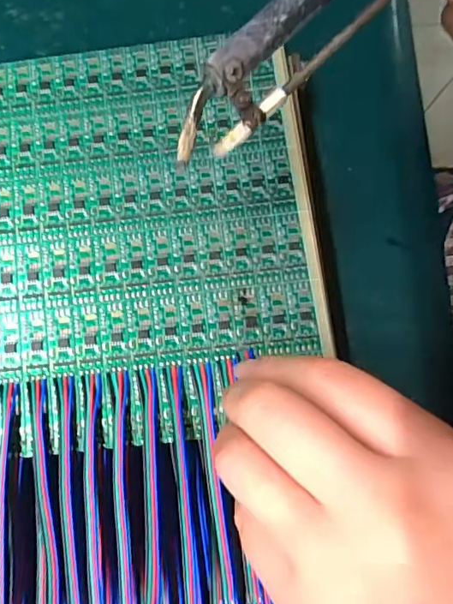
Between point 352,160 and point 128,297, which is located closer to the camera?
point 128,297

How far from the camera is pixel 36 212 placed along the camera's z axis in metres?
0.22

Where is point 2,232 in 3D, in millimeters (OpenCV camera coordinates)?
(-108, -31, 212)

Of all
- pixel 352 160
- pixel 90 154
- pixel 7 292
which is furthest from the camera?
pixel 352 160

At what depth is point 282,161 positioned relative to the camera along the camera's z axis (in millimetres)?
238

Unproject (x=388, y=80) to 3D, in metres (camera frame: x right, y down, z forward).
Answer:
(0.084, -0.122, 0.302)

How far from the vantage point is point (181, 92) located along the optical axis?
0.24 m

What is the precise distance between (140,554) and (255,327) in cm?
10.6

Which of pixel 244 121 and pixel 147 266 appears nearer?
pixel 244 121

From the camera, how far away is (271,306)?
0.22 meters

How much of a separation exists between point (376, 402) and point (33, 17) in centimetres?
30.7

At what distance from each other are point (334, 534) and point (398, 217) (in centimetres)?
23.2

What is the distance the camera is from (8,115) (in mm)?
229

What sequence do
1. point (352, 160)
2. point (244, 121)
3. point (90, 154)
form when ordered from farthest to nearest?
point (352, 160)
point (90, 154)
point (244, 121)

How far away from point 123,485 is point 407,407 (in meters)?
0.11

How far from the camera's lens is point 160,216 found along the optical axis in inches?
8.83

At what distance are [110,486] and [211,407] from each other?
54 mm

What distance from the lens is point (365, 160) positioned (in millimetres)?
301

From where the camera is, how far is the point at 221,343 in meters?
0.21

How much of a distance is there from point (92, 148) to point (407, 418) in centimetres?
17.8

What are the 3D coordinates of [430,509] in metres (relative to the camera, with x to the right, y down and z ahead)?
(0.049, 0.054, 0.129)

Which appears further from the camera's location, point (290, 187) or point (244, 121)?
point (290, 187)

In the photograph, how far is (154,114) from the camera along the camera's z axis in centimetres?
23.8
